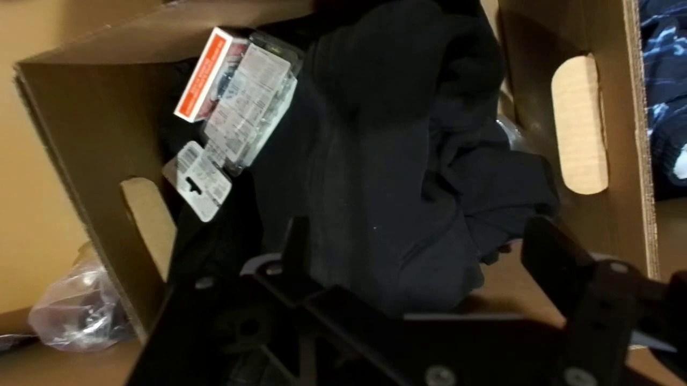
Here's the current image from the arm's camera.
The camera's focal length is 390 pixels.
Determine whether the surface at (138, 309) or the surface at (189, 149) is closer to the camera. I'd say the surface at (138, 309).
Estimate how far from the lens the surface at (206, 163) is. I'd estimate 38.4 centimeters.
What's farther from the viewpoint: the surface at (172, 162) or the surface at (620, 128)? The surface at (172, 162), it's more distant.
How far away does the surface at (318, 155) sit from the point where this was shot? The surface at (318, 155) sits about 33.5 centimeters away.
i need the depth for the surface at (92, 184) I'd say 31.0 centimeters.
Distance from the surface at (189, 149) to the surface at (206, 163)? approx 3.6 centimeters
